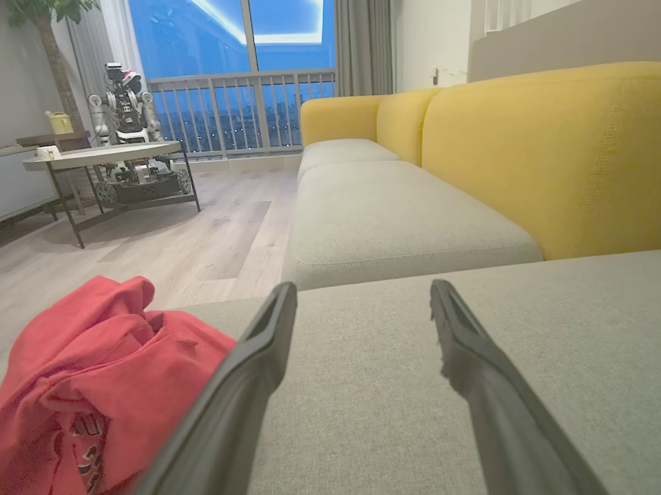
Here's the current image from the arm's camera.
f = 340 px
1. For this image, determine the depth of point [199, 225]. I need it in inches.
75.6 inches.
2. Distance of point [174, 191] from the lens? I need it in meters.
2.525 meters.
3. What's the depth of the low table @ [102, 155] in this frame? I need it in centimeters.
167.6 centimeters.
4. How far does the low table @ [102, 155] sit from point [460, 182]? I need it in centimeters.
165.6 centimeters.
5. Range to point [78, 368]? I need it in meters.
0.215 meters.
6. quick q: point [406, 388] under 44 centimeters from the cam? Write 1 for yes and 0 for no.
1
